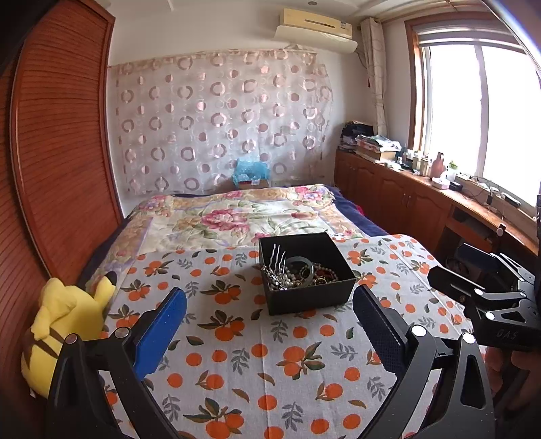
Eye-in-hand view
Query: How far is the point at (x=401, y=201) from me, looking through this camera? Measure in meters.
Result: about 1.38 m
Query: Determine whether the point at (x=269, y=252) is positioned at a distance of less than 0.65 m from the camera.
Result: yes
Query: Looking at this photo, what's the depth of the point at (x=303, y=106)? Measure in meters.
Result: about 1.85 m
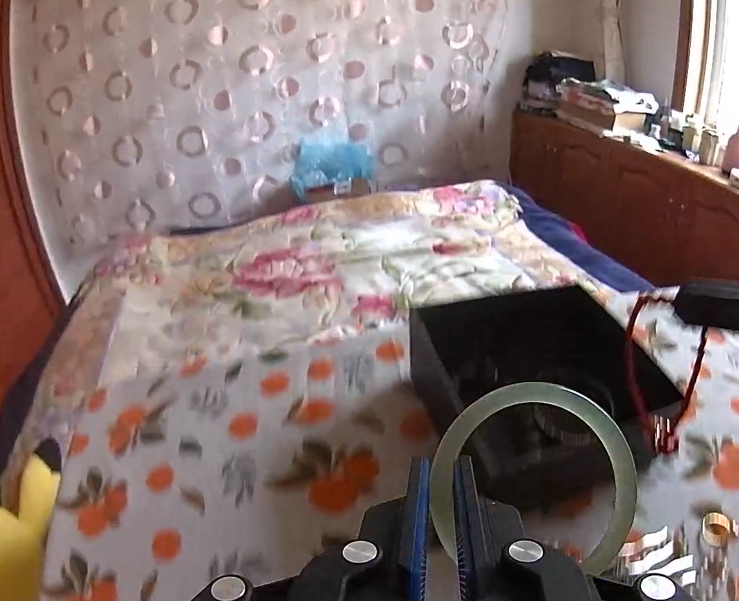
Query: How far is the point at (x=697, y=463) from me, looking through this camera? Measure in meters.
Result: about 0.20 m
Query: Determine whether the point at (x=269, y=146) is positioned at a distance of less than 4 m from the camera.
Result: yes
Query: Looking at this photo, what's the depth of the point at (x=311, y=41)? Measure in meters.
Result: about 1.67 m
